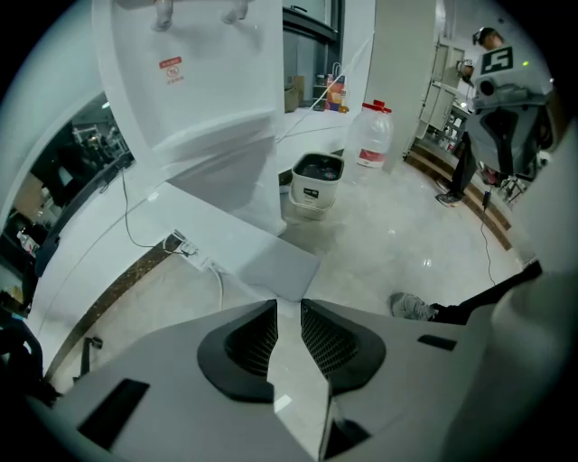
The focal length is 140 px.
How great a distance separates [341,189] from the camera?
2.602 feet

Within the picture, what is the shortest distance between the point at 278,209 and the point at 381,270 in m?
0.49

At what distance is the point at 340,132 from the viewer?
2.769 feet

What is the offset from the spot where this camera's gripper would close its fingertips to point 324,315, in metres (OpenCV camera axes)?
(0.014, -0.002, -0.036)

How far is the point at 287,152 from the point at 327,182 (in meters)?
0.36

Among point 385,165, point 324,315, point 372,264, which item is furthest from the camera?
point 385,165

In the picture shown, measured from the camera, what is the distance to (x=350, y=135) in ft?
2.16

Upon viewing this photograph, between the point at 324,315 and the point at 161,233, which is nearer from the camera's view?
the point at 324,315

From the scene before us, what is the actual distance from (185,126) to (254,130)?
4.90 inches

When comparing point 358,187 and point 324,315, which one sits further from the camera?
point 358,187

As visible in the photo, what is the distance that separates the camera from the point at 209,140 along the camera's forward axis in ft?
0.59

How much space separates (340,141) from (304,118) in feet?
1.50

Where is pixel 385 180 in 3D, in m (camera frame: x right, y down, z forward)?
(0.755, -0.403, 0.890)

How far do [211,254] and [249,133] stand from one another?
0.778ft

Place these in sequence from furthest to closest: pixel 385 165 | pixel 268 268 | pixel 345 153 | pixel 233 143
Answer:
pixel 385 165
pixel 345 153
pixel 233 143
pixel 268 268

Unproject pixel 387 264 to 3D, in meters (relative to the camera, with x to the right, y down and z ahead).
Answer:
(0.432, 0.144, 0.503)

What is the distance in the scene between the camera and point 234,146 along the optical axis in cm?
22.5

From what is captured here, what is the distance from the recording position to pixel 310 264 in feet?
0.37

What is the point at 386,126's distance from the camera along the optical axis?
1.651 ft

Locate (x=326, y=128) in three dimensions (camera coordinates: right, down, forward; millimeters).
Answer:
(248, -668, 738)

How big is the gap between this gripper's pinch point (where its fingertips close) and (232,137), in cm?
26.3

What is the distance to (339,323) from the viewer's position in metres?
0.06

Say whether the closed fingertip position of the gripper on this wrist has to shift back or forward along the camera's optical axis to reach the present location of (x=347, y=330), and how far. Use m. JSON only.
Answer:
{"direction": "back", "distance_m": 0.056}

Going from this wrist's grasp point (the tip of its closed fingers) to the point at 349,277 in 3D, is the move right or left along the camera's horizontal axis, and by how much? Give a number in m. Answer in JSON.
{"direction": "right", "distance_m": 0.226}

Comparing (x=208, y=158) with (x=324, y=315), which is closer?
(x=324, y=315)

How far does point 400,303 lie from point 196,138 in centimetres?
71.1

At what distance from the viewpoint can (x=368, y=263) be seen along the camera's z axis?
510mm
